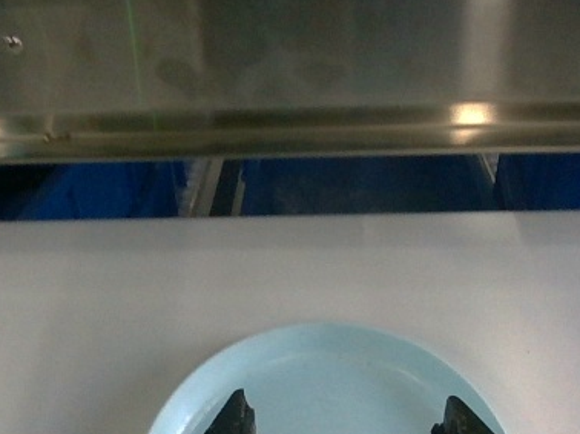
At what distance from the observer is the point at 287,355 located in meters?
0.348

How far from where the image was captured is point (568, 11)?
311 mm

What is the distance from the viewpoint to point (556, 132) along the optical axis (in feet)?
1.173

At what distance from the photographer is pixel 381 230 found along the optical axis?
1.426ft

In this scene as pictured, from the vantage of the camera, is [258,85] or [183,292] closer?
[258,85]

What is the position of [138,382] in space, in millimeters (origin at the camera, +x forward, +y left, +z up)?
(348, 88, -96)

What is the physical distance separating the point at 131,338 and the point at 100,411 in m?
0.052

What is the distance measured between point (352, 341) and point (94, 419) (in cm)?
15.1

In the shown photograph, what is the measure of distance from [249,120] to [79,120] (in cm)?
9.8

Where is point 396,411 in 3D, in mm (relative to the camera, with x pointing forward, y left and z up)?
(323, -57, -105)

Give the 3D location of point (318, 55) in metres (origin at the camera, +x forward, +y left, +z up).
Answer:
(0.327, -0.014, 0.083)

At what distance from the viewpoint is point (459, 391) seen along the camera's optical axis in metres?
0.319

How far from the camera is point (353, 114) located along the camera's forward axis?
35.5cm

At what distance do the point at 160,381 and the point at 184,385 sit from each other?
39 mm

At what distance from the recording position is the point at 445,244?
16.64 inches

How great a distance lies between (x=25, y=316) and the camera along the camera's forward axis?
0.390 meters

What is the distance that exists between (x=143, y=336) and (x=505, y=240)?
251 millimetres

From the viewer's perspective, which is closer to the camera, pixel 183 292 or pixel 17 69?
pixel 17 69

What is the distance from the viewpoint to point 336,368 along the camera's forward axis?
34.4 cm

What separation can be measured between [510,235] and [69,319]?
30.1 centimetres
